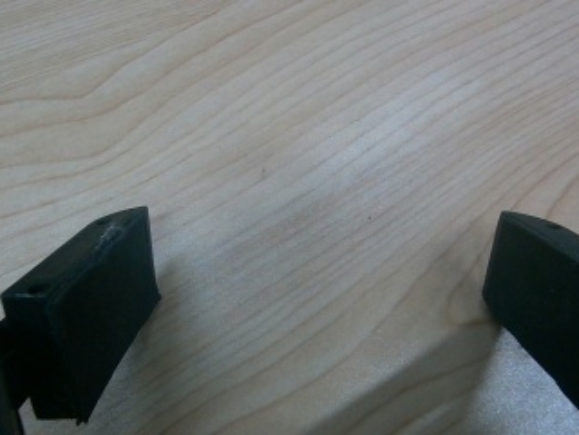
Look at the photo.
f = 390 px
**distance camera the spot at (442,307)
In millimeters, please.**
The depth is 98 millimeters.

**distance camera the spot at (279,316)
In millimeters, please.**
The depth is 97 millimeters.

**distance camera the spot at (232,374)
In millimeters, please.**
The depth is 91 millimeters.

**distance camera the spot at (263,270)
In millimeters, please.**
The depth is 102 millimeters.

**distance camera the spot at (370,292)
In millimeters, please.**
The depth is 100 millimeters.

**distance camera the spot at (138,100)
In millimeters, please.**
The depth is 126 millimeters.

